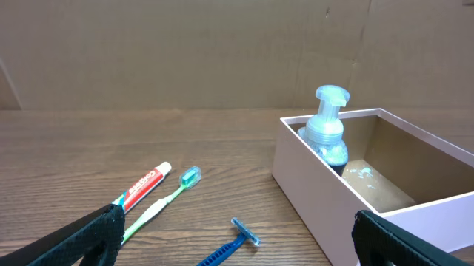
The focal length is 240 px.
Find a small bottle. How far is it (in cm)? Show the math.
Position in the image: (321, 132)
Edges: (298, 129), (343, 130)
Size in the image = sqrt((343 - 298)**2 + (130 - 129)**2) = 45 px
Real size ~ 5.4 cm
Depth = focal length * real size / size in the image = 240 * 5.4 / 45 = 28.8 cm
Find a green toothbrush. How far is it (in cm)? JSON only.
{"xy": [189, 177], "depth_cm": 35.1}
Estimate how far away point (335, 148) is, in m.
0.287
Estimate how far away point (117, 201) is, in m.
0.303
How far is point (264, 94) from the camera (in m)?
0.616
